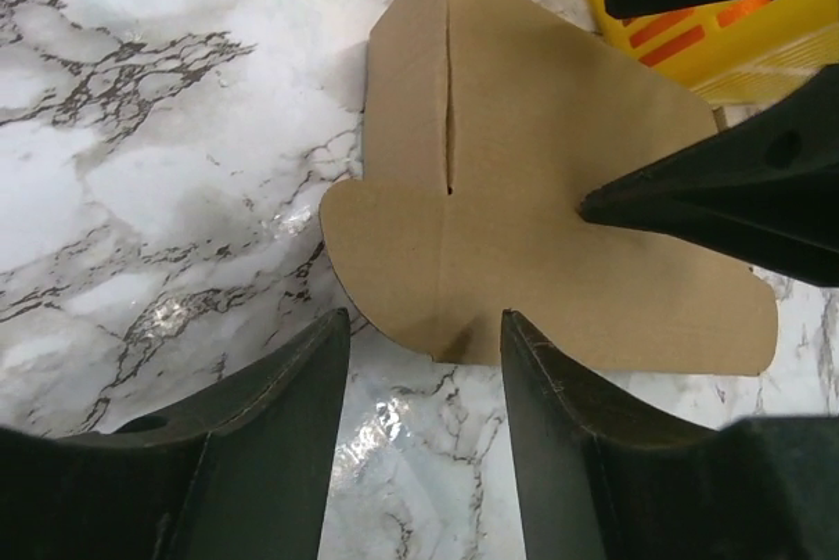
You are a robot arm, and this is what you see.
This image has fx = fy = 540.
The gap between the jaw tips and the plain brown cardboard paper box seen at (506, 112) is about 0.08 m.
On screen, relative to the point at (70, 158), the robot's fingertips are lower.
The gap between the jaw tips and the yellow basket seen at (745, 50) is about 0.23 m.
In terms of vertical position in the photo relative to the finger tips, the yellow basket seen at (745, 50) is further up.
